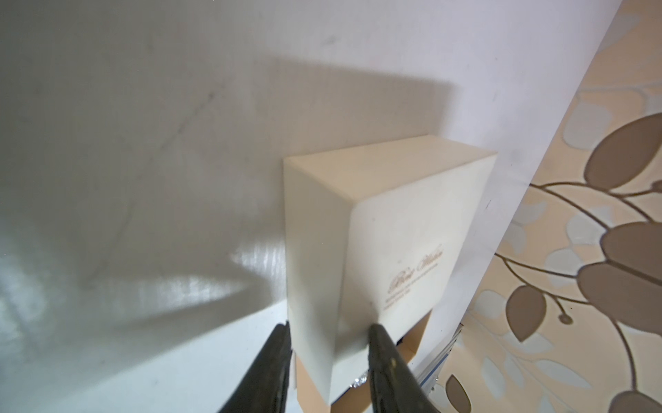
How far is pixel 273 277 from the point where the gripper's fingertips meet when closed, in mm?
32

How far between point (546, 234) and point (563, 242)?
0.02m

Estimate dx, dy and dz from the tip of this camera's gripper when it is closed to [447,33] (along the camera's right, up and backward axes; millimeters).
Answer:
(50, 119, -4)

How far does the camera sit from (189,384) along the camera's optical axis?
9.1 centimetres

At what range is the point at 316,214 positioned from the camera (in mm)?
70

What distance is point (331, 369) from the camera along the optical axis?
89 millimetres

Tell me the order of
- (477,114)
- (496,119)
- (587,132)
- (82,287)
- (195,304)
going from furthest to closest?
(587,132), (496,119), (477,114), (195,304), (82,287)

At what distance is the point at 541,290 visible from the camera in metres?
0.42

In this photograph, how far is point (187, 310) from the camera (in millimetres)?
78

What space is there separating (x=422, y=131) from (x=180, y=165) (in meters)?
0.10

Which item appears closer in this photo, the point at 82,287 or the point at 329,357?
the point at 82,287

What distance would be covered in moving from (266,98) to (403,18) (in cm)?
5.7

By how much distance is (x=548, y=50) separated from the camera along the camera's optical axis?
0.614 ft

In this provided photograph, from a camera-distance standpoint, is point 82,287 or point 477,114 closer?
point 82,287

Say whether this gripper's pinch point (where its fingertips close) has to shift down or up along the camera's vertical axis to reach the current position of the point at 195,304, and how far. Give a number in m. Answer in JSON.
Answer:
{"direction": "up", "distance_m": 0.019}

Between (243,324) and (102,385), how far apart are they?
0.140ft

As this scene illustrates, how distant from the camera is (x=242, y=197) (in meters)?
0.07

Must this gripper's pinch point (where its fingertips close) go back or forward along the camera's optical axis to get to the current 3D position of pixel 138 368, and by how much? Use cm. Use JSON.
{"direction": "back", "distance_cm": 2.1}

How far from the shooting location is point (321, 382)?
0.10 m

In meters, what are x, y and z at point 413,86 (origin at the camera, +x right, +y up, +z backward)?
(0.036, 0.048, -0.099)

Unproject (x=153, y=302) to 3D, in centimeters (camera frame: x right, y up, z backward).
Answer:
(-5.3, -2.7, -6.9)

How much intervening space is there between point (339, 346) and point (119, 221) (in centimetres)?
7.5

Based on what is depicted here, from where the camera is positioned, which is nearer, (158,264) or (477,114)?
(158,264)

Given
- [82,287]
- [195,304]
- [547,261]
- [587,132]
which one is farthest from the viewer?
[547,261]

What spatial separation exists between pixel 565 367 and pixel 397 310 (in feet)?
1.78

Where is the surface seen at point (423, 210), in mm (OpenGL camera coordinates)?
(33, -2, -81)

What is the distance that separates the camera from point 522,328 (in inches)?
17.76
